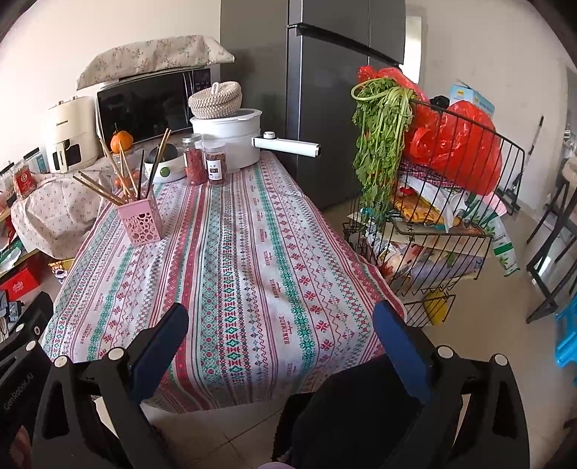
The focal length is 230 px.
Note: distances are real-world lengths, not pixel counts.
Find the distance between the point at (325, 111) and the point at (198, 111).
45.7 cm.

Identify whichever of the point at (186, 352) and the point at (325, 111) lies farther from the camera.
The point at (325, 111).

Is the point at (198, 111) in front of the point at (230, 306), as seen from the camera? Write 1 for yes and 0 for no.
0

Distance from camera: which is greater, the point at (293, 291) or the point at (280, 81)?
The point at (280, 81).

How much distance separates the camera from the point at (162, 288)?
32.3 cm.

